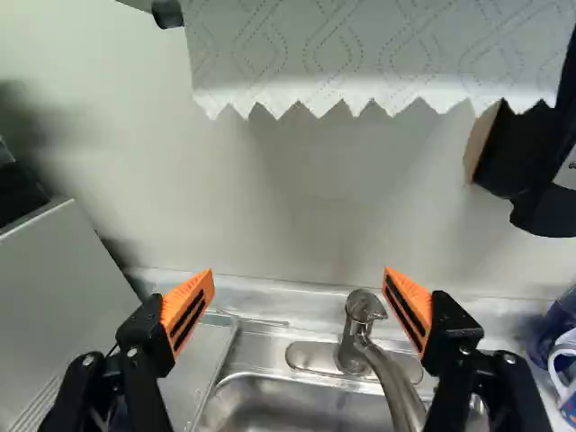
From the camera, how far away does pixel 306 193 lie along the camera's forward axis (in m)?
0.363

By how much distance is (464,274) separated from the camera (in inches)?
16.07

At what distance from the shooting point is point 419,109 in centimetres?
27.3

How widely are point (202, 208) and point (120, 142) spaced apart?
16.8 centimetres

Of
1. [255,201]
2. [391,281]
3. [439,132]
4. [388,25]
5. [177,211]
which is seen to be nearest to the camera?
[388,25]

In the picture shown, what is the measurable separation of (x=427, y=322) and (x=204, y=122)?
35.8 cm

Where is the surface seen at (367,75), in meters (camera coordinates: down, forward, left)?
(-0.082, 0.117, -0.040)

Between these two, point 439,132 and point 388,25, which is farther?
point 439,132

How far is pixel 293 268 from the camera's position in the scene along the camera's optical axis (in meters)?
0.463

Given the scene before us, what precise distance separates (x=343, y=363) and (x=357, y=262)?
0.618 ft

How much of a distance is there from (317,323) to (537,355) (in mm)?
417

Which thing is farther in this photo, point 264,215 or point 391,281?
point 264,215

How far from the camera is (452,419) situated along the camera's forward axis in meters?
0.077

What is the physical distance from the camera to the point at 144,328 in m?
0.107

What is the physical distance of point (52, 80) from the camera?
317mm

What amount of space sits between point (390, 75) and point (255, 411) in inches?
24.70

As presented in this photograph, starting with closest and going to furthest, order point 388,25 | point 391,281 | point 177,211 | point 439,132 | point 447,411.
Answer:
point 447,411, point 388,25, point 391,281, point 439,132, point 177,211

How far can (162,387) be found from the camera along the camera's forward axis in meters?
0.402

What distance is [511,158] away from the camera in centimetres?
25.0

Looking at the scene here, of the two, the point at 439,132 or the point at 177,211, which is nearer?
the point at 439,132

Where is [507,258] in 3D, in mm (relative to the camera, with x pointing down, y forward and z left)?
(60, 376, -378)

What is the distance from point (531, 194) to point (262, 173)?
345 mm

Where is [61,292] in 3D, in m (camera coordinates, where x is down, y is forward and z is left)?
(0.108, 0.338, 0.377)
